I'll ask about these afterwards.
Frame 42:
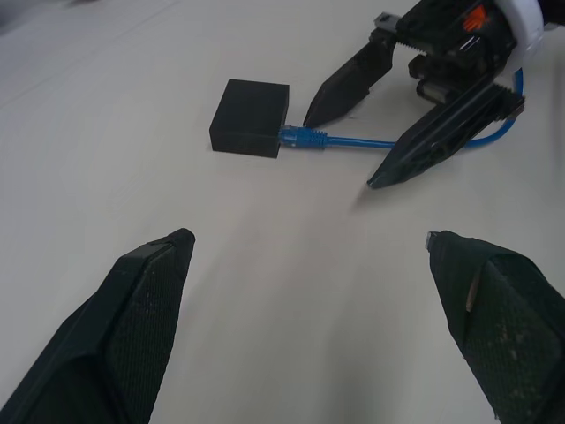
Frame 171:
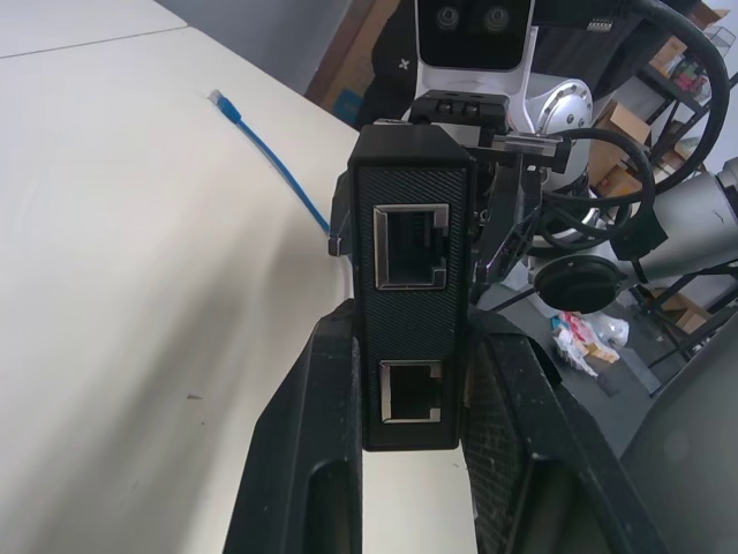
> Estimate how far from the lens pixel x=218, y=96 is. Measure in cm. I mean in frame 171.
44.9
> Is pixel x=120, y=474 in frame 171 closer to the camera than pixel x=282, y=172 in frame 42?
yep
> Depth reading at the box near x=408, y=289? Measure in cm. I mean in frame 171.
8.1
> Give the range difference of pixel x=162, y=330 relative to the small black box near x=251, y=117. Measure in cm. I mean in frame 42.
-14.4
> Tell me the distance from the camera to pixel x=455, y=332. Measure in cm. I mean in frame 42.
8.4
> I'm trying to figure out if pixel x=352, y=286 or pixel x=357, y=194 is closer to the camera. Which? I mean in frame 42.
pixel x=352, y=286
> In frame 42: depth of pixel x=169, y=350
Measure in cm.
8.3
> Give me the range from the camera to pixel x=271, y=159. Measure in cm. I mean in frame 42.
22.8
